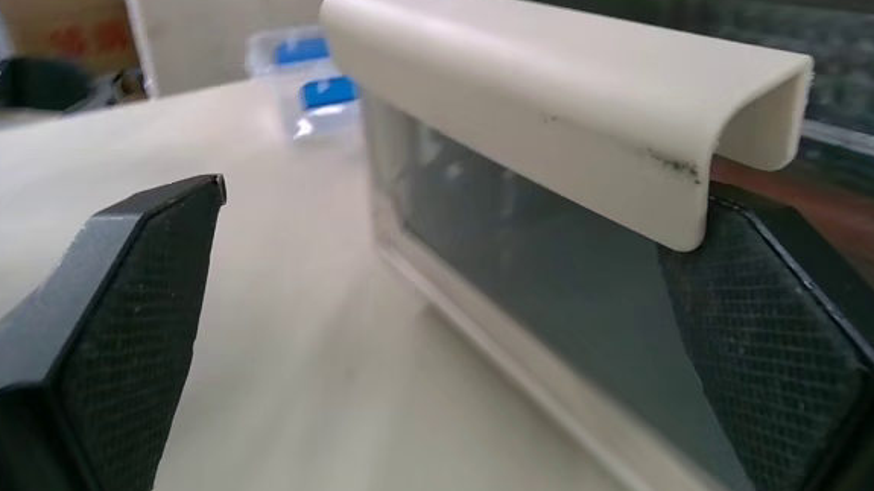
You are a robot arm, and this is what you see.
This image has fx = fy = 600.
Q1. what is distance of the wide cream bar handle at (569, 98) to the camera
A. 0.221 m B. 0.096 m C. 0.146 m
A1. B

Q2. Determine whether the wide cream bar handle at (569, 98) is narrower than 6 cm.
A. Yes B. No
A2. A

